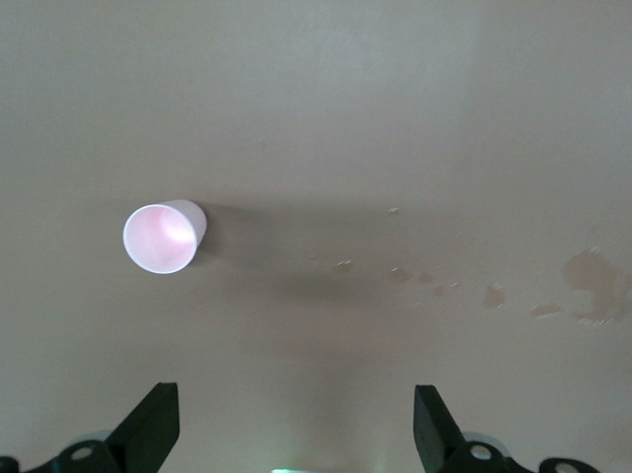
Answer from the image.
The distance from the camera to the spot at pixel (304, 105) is 46.4 centimetres.
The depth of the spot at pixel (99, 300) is 53.6 centimetres.
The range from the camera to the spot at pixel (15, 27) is 44.1 centimetres.
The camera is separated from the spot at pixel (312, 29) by 44.0 centimetres.
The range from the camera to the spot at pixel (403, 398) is 58.1 centimetres.
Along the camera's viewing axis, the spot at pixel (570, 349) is 55.8 centimetres out.
